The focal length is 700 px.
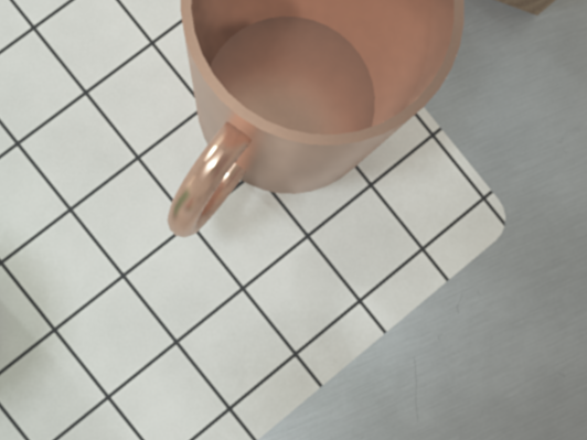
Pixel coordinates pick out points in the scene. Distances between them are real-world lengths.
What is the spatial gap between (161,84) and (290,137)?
130 mm

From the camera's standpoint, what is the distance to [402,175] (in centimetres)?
31.4

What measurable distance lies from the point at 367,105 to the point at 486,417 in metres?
0.15

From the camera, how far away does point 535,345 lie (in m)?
0.31

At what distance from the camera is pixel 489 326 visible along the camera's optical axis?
12.30 inches

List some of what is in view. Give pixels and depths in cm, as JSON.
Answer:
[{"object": "mug", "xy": [307, 68], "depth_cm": 31.0}]

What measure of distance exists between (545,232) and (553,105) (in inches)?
2.30

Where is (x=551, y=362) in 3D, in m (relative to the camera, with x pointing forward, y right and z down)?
(0.314, 0.114, 0.063)

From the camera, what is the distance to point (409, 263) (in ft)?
1.02

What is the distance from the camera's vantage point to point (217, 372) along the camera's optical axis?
0.980ft

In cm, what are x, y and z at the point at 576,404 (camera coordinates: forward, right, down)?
(31.3, 12.5, 8.2)

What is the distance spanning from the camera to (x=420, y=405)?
0.31 metres

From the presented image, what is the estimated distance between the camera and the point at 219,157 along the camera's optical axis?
20.9cm

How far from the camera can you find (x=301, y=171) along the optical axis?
9.66 inches

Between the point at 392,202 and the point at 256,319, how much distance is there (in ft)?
0.26
